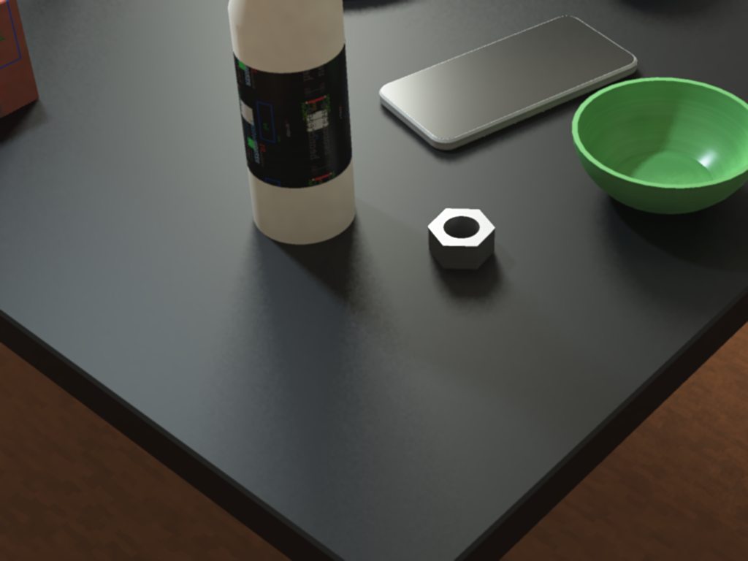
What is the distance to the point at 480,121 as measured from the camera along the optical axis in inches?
34.85

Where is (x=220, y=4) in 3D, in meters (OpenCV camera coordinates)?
(-0.110, -0.198, 1.023)

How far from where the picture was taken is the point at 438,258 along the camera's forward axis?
795 millimetres

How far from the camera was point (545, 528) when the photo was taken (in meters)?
1.67

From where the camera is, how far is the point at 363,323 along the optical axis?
762 millimetres

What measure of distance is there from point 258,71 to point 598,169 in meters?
0.20

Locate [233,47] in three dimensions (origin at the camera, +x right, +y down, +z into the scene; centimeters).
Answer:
(-7.4, -12.3, 75.4)

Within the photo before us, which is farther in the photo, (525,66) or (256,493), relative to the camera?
(525,66)

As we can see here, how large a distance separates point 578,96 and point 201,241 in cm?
26.6

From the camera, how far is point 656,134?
33.98 inches

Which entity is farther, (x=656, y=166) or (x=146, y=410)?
(x=656, y=166)

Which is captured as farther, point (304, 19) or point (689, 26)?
point (689, 26)

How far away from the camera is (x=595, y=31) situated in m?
0.96

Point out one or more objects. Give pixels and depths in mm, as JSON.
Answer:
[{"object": "phone", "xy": [506, 82], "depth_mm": 917}]

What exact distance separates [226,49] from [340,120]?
9.00 inches

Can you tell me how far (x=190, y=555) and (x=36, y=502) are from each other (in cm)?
21.5

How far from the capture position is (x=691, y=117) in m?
0.86

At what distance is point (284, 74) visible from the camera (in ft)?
2.43
